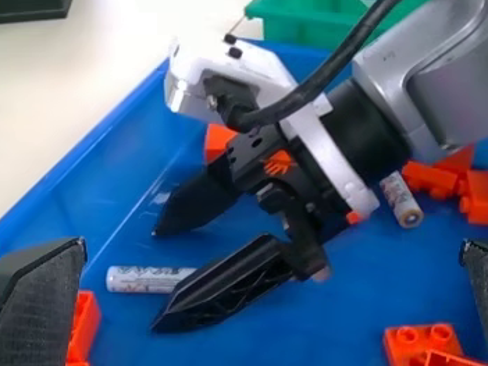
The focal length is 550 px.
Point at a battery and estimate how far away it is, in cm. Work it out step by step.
Location: (123, 279)
Edge pixels: (106, 279), (181, 279)
Apparent size = 181 − 106 = 75 px
True size ≈ 3.7 cm
Distance from the camera = focal length × true size ÷ apparent size = 550 × 3.7 ÷ 75 = 27.1 cm
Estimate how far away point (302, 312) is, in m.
0.258
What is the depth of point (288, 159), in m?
0.235
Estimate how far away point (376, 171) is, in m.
0.234
